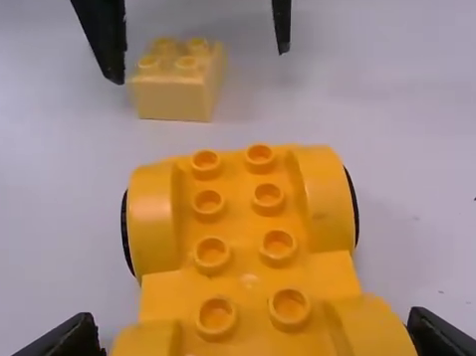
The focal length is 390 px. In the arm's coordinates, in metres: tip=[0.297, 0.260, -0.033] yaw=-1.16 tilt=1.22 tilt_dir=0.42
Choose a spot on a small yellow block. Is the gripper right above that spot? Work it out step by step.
Small yellow block: at (175, 81)
Going straight down, the gripper lands at: (252, 332)
Gap right in the picture ≈ -0.028 m
Gap up in the picture ≈ 0.097 m
Picture right, in the arm's axes = (cos(yaw), sin(yaw)) = (cos(-1.16), sin(-1.16)) = (0.399, -0.917)
Picture up, in the arm's axes = (-sin(yaw), cos(yaw)) = (0.917, 0.399)
Move = gap right × picture right + gap up × picture up = -0.028 × (0.399, -0.917) + 0.097 × (0.917, 0.399) = (0.078, 0.064) m
Goal = tip + move = (0.297, 0.260) + (0.078, 0.064) = (0.375, 0.324) m
Length of the move = √(0.078² + 0.064²) = 0.101 m
Lined up (within 0.02 m)? 0.101 ≥ 0.02, so no
